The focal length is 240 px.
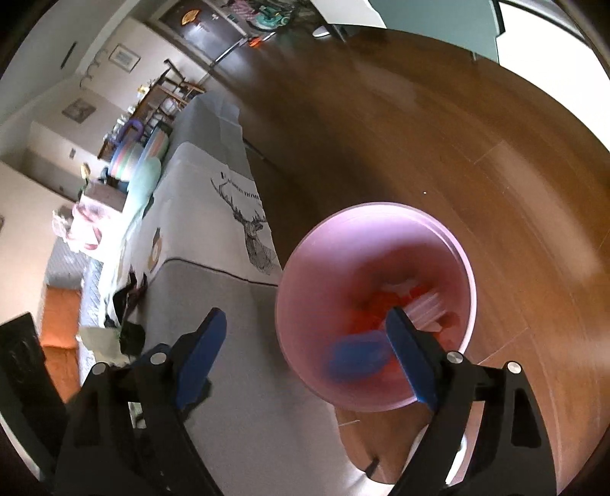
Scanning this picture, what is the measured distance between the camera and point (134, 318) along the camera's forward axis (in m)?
0.28

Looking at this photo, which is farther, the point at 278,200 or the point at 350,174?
the point at 278,200

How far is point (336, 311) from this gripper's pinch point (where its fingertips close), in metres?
0.29

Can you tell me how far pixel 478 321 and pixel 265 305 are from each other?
16.50 inches

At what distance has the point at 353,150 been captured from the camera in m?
0.71

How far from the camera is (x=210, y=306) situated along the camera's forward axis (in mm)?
263

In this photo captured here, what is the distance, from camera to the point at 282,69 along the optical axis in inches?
53.12

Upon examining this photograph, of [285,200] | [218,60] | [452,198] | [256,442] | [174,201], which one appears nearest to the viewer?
[256,442]

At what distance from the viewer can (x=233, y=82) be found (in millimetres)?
1911

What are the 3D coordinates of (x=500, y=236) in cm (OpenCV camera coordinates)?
(43.2, -3.1, 38.6)

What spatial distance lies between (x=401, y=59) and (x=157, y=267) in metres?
1.19

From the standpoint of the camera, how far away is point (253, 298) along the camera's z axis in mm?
342

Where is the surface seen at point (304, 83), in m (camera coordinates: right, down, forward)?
(-0.003, -0.935, 1.076)

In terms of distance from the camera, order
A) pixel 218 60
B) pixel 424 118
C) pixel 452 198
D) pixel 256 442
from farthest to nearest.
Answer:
pixel 218 60 > pixel 424 118 > pixel 452 198 > pixel 256 442

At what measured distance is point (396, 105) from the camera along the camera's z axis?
2.191 ft

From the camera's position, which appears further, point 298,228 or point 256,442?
point 298,228

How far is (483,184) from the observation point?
0.43 meters

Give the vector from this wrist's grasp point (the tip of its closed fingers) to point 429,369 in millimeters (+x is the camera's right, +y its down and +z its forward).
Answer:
(43, 5, -63)

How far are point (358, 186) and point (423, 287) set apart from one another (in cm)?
36.4

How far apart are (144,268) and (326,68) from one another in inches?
52.16

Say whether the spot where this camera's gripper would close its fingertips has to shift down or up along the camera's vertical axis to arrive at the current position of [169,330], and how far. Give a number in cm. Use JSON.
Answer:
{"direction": "down", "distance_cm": 4.8}

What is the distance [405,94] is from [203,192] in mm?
775

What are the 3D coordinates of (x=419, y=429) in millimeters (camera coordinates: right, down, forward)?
(241, 374, 340)

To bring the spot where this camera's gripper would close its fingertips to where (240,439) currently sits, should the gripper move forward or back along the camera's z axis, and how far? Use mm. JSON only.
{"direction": "forward", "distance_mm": 49}

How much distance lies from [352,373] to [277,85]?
1.61 meters

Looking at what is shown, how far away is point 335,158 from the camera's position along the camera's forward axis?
73.8 centimetres
